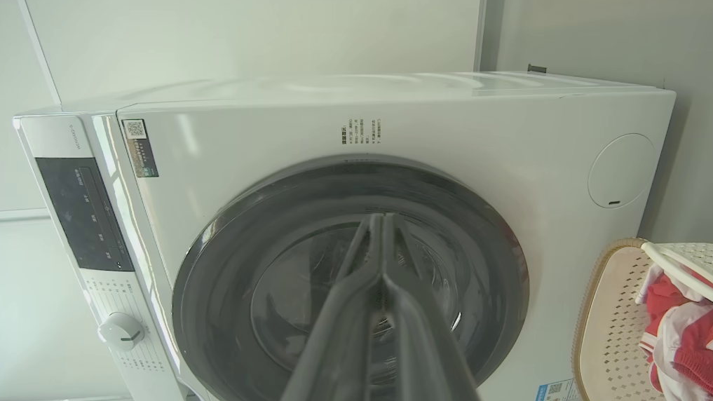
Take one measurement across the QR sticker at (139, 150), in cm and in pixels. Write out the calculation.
Real size ≈ 6.5 cm
Edges: (131, 119), (147, 176)
Size in pixels = √((147 - 131)² + (176 - 119)²) = 59 px
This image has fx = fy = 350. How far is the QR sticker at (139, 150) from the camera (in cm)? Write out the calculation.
Distance from the camera = focal length × real size / size in pixels = 350 × 6.5 / 59 = 38.6 cm
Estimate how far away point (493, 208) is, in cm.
44.7
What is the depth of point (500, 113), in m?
0.421
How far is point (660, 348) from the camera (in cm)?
41.2
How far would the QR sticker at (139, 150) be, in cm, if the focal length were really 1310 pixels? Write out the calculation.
Distance from the camera = focal length × real size / size in pixels = 1310 × 6.5 / 59 = 144.3 cm
